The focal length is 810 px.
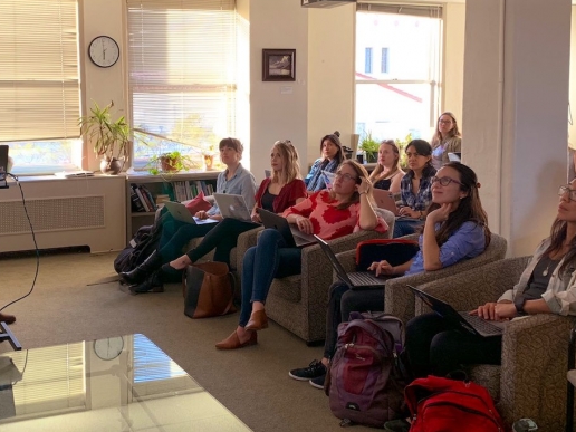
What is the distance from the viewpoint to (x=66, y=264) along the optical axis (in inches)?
276

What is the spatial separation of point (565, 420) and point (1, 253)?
5.45m

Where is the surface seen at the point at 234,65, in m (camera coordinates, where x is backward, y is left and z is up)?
(-8.13, 0.54, 1.53)

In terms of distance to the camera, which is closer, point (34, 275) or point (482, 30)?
point (482, 30)

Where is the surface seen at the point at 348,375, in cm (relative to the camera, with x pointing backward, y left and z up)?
(-362, -27, -71)

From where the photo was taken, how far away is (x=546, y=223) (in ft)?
14.7

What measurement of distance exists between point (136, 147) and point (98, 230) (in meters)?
0.98

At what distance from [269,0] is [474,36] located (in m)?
3.57

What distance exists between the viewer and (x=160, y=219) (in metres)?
6.08

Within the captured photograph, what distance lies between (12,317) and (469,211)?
3.03m

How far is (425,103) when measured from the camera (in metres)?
9.21

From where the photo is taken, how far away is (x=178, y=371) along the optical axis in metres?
3.51

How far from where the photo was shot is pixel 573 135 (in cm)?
972

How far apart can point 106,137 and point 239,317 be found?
119 inches

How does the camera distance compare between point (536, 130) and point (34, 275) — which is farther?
point (34, 275)

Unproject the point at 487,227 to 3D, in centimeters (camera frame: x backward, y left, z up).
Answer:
(-396, -97, -5)

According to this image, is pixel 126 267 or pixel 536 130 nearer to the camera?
pixel 536 130

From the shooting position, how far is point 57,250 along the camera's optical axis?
7.45 m

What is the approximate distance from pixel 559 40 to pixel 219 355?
8.41 feet

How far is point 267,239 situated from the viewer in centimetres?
466

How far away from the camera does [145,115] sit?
791cm

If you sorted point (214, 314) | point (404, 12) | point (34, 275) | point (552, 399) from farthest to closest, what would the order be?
point (404, 12)
point (34, 275)
point (214, 314)
point (552, 399)

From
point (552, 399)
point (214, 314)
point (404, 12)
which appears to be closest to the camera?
point (552, 399)
